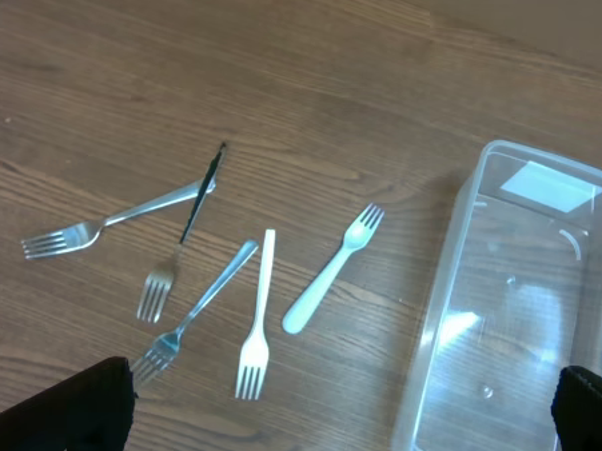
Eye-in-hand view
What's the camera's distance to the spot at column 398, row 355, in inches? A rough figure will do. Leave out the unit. 17
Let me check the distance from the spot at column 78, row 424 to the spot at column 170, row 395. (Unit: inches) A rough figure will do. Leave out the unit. 15
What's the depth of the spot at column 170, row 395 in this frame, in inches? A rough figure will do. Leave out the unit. 17
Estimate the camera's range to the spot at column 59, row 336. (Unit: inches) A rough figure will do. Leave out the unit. 17
